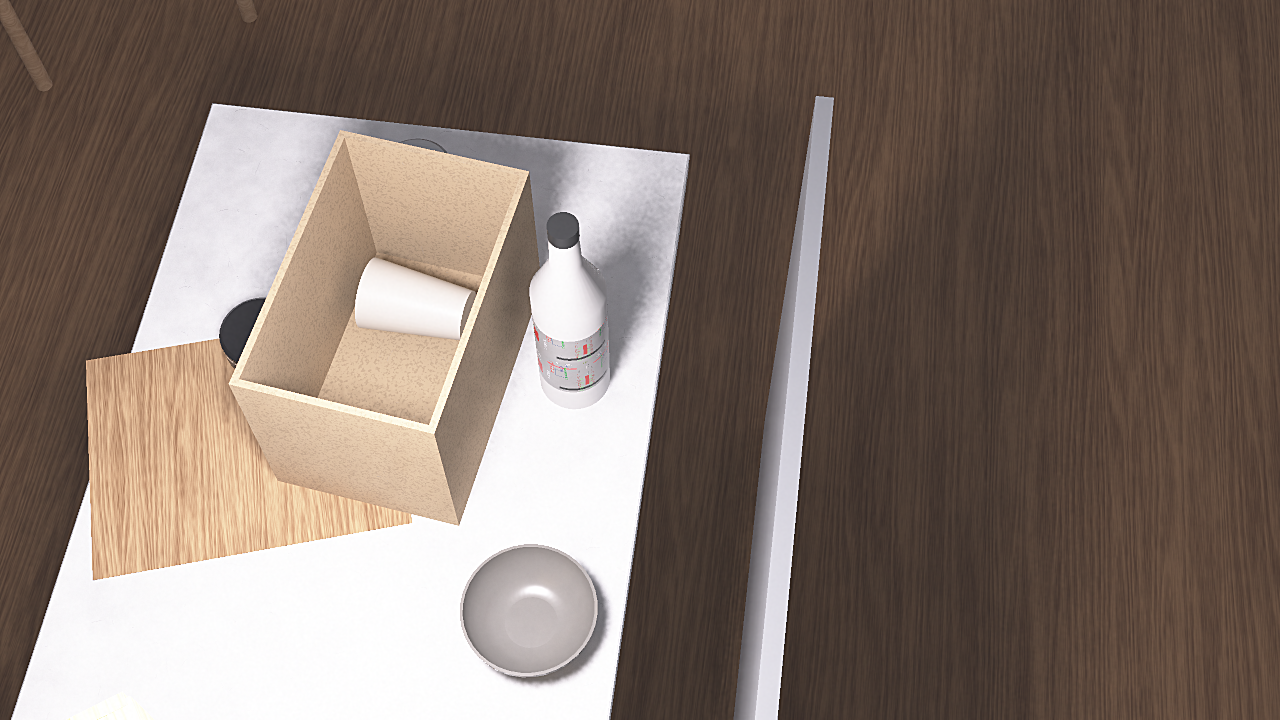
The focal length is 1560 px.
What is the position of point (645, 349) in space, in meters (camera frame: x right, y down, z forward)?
(0.006, -0.012, 1.708)

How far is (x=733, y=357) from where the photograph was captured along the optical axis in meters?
2.507

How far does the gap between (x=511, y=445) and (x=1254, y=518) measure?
4.269 feet

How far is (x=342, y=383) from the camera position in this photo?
1.684 m

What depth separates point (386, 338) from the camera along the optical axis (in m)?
1.711

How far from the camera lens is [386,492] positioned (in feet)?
5.179

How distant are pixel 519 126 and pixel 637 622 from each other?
928 mm

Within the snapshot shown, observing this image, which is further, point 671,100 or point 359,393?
point 671,100

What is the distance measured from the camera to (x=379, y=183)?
5.357ft

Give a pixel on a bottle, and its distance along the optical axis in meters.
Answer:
[570, 320], 1.508 meters

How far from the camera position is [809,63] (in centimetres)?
279.1

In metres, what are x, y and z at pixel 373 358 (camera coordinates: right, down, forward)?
(-0.291, -0.002, 1.699)

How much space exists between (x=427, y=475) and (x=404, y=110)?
1.368 metres

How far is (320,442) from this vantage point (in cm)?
150.7

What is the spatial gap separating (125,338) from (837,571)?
1.199 m

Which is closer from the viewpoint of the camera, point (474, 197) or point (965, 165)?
point (474, 197)

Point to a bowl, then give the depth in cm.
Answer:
(528, 610), 156.2 cm

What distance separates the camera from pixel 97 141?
2711mm
